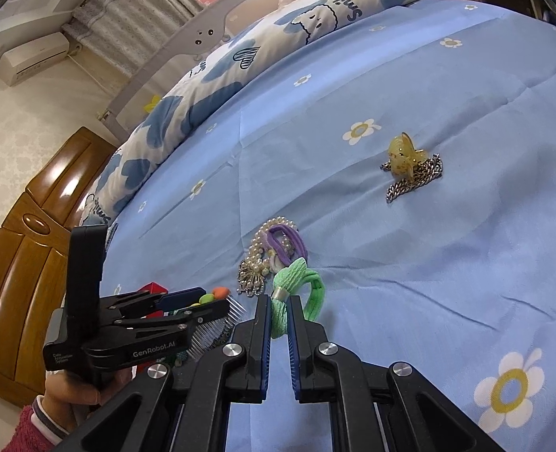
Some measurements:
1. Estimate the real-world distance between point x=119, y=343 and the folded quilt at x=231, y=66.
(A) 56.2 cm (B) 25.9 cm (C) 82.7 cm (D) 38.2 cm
C
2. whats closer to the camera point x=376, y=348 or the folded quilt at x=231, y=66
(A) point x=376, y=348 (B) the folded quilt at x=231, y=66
A
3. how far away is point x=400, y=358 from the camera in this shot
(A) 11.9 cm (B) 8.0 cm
A
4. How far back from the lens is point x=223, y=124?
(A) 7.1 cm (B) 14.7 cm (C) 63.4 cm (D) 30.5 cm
C
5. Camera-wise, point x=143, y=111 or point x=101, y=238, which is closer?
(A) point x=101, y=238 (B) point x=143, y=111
A
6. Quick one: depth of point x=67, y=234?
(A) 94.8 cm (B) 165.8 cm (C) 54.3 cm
A
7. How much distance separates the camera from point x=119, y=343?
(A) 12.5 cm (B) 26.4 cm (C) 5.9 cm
A
